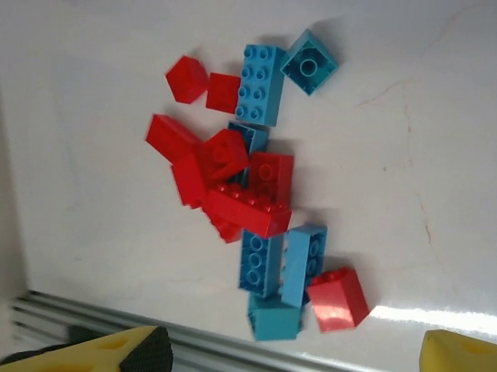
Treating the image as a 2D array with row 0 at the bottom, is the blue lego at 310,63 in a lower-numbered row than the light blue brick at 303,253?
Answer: no
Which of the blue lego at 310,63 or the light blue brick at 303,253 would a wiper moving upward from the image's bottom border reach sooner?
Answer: the light blue brick
